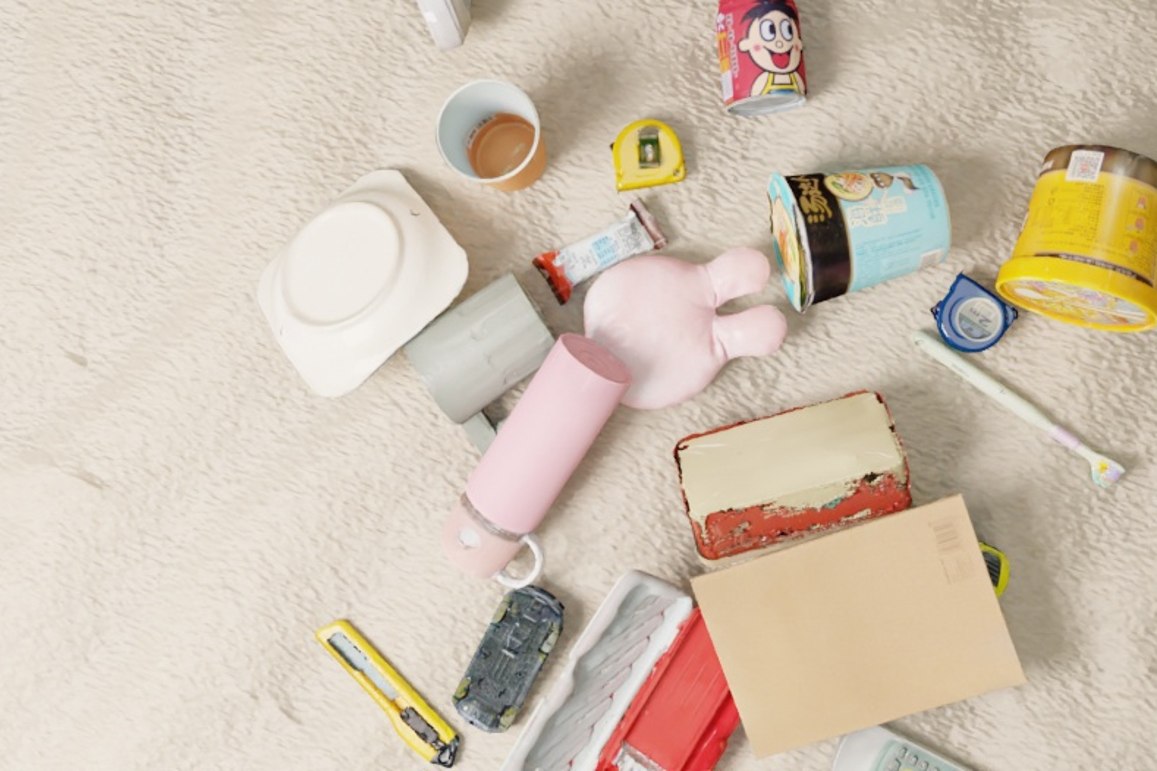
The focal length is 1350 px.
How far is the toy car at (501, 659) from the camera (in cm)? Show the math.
Opposite edges: (546, 589), (474, 727)
Real span parallel to the image plane ≈ 12.2 cm
Span in the image = √((546 - 474)² + (727 - 589)²) = 156 px
Depth = focal length · real span / span in the image = 1350 · 12.2 / 156 = 105.6 cm
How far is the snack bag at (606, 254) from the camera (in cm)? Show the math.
Opposite edges: (547, 282), (655, 219)
Real span parallel to the image plane ≈ 10.0 cm
Span in the image = √((655 - 547)² + (282 - 219)²) = 125 px
Depth = focal length · real span / span in the image = 1350 · 10.0 / 125 = 108.0 cm
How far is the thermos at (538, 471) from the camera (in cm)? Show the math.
Opposite edges: (604, 347), (462, 566)
Real span parallel to the image plane ≈ 20.1 cm
Span in the image = √((604 - 462)² + (566 - 347)²) = 261 px
Depth = focal length · real span / span in the image = 1350 · 20.1 / 261 = 104.0 cm
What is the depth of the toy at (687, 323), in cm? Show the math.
Opposite edges: (583, 326), (787, 326)
Real span parallel to the image plane ≈ 16.1 cm
Span in the image = 787 - 583 = 204 px
Depth = focal length · real span / span in the image = 1350 · 16.1 / 204 = 106.5 cm
